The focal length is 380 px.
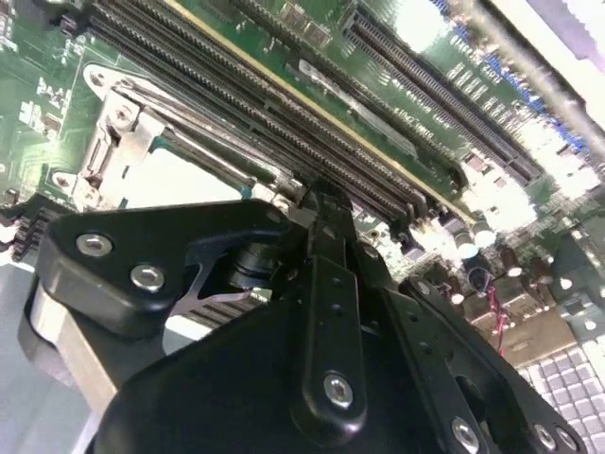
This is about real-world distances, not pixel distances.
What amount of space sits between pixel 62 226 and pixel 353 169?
103 millimetres

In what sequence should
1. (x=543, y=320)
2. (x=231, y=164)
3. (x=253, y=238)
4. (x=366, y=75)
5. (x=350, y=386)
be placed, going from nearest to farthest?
1. (x=350, y=386)
2. (x=253, y=238)
3. (x=366, y=75)
4. (x=231, y=164)
5. (x=543, y=320)

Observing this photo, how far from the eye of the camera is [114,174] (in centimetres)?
15.3

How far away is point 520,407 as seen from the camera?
0.275 ft

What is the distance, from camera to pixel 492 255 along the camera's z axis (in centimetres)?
17.5

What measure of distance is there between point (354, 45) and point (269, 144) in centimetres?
4.6

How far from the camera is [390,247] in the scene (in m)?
0.181

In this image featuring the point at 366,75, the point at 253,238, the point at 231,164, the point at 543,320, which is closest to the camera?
the point at 253,238

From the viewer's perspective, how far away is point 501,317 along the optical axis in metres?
0.179

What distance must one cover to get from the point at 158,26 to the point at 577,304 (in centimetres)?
19.5

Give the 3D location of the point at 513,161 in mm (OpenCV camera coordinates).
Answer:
(76, -23, 133)

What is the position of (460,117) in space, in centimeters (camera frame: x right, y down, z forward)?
(5.3, -3.5, 12.4)

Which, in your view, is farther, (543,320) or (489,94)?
(543,320)

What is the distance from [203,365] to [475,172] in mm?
128

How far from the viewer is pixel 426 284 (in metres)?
0.126

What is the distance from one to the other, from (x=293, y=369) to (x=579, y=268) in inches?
6.10

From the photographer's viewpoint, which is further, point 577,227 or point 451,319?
point 577,227

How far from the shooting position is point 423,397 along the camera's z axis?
70 millimetres

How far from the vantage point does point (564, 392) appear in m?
0.153

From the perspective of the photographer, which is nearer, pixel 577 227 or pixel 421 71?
pixel 421 71

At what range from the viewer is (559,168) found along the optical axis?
5.68 inches

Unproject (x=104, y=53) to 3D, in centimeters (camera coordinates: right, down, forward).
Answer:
(-6.8, -5.9, 12.7)

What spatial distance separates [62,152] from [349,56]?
12.3cm
